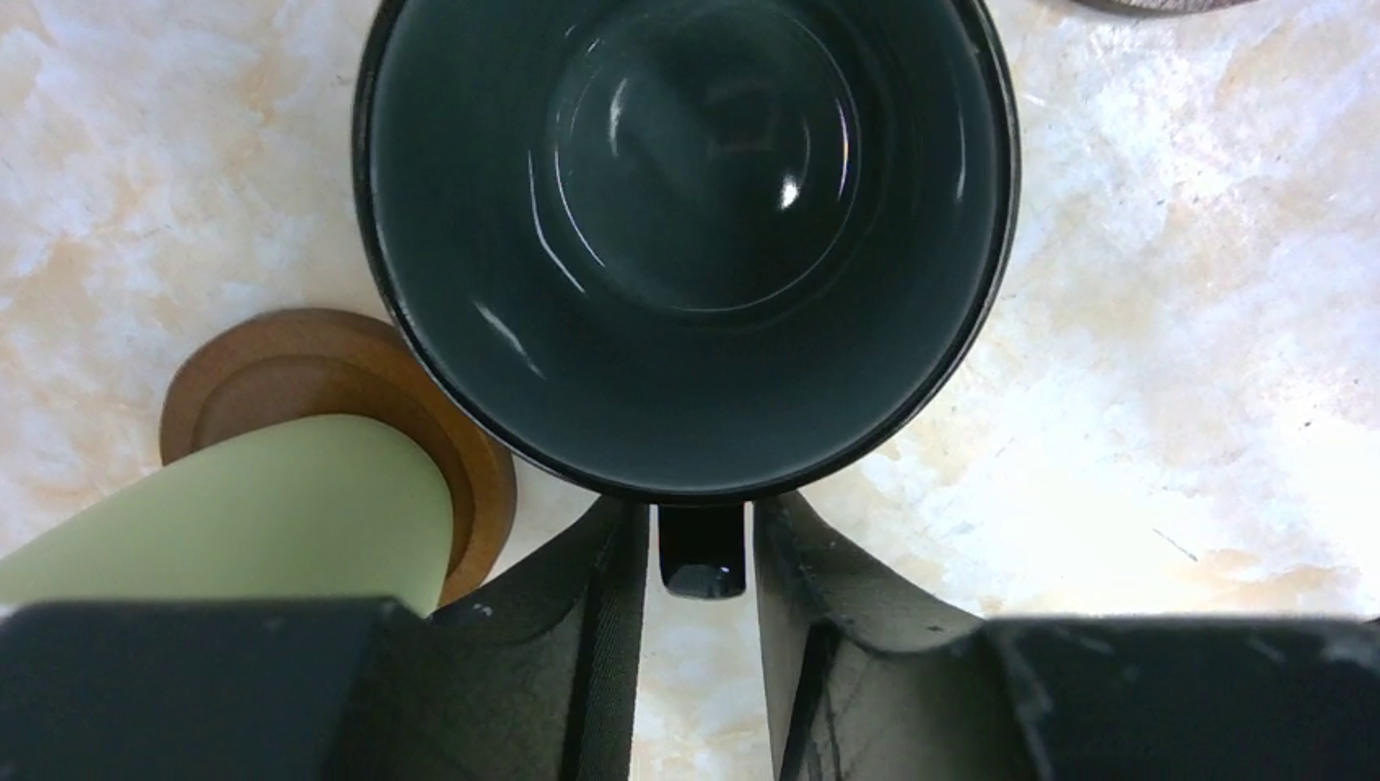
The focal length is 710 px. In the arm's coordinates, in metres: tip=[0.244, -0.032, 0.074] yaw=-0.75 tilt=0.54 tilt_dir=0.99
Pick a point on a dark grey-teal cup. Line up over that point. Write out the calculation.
Dark grey-teal cup: pixel (685, 226)
Going straight down, the gripper lands at: (701, 481)
Offset right in the picture ≈ -0.003 m
Offset up in the picture ≈ 0.053 m
Picture right, in the arm's axes = (cos(yaw), sin(yaw)) = (cos(-0.75), sin(-0.75)) = (0.732, -0.682)
Picture up, in the arm's axes = (-sin(yaw), cos(yaw)) = (0.682, 0.732)
Move = offset right × picture right + offset up × picture up = -0.003 × (0.732, -0.682) + 0.053 × (0.682, 0.732) = (0.034, 0.041) m
Goal = tip + move = (0.244, -0.032) + (0.034, 0.041) = (0.278, 0.009) m
Length of the move = √(0.034² + 0.041²) = 0.053 m
Already lined up (within 0.02 m)? 0.053 ≥ 0.02, so no
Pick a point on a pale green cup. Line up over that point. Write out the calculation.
Pale green cup: pixel (246, 506)
Going straight down, the gripper lands at: (701, 481)
Offset right in the picture ≈ -0.094 m
Offset up in the picture ≈ -0.003 m
Picture right, in the arm's axes = (cos(yaw), sin(yaw)) = (cos(-0.75), sin(-0.75)) = (0.732, -0.682)
Picture up, in the arm's axes = (-sin(yaw), cos(yaw)) = (0.682, 0.732)
Move = offset right × picture right + offset up × picture up = -0.094 × (0.732, -0.682) + (-0.003) × (0.682, 0.732) = (-0.071, 0.062) m
Goal = tip + move = (0.244, -0.032) + (-0.071, 0.062) = (0.173, 0.030) m
Length of the move = √((-0.071)² + 0.062²) = 0.094 m
Already lined up (within 0.02 m)? 0.094 ≥ 0.02, so no
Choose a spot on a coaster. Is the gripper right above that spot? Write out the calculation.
Coaster: pixel (334, 365)
Going straight down, the gripper lands at: (701, 481)
Offset right in the picture ≈ -0.112 m
Offset up in the picture ≈ 0.008 m
Picture right, in the arm's axes = (cos(yaw), sin(yaw)) = (cos(-0.75), sin(-0.75)) = (0.732, -0.682)
Picture up, in the arm's axes = (-sin(yaw), cos(yaw)) = (0.682, 0.732)
Move = offset right × picture right + offset up × picture up = -0.112 × (0.732, -0.682) + 0.008 × (0.682, 0.732) = (-0.077, 0.082) m
Goal = tip + move = (0.244, -0.032) + (-0.077, 0.082) = (0.167, 0.050) m
Length of the move = √((-0.077)² + 0.082²) = 0.112 m
Lined up (within 0.02 m)? 0.112 ≥ 0.02, so no
